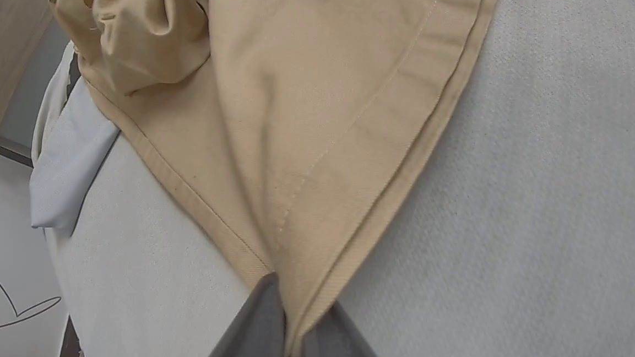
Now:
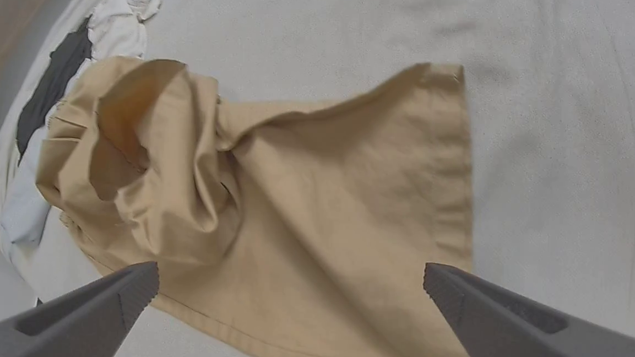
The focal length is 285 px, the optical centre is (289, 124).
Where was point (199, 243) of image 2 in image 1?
moved
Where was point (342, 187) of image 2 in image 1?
moved
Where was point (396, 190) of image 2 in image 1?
moved
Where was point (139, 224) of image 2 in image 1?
moved
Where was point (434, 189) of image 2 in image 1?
moved
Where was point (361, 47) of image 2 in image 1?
out of view
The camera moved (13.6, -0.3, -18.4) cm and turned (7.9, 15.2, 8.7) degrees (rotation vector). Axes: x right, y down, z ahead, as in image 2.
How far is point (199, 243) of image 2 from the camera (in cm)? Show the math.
Match in image 1: it moved, so can't triangulate
Depth ≈ 17.9 cm
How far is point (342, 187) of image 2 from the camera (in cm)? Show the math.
Match in image 1: it moved, so can't triangulate
Depth ≈ 19.4 cm
